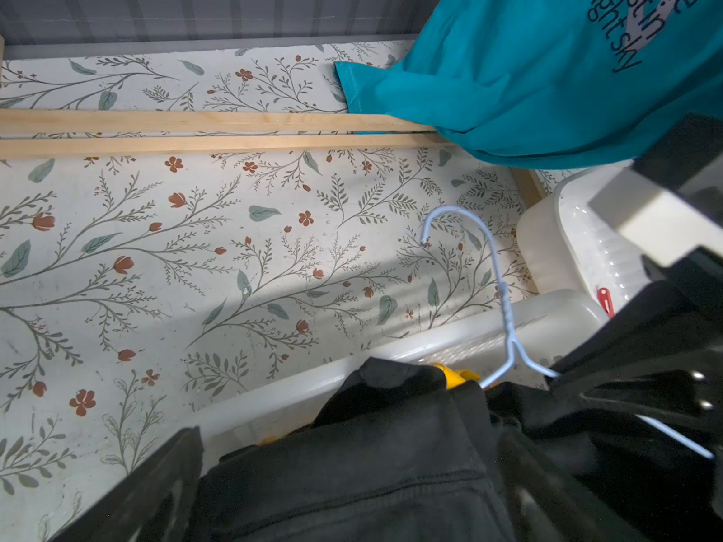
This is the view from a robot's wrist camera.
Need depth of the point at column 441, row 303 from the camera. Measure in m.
Approximately 0.344m.

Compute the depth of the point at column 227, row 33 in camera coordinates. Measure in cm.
Roughly 39.3cm from the viewpoint.

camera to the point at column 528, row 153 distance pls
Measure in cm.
Roughly 33.3cm from the viewpoint.

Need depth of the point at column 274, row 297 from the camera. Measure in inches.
Close to 11.3in.

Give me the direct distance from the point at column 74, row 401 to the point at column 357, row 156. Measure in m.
Close to 0.345m.

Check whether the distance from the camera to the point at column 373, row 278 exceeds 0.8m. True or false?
False

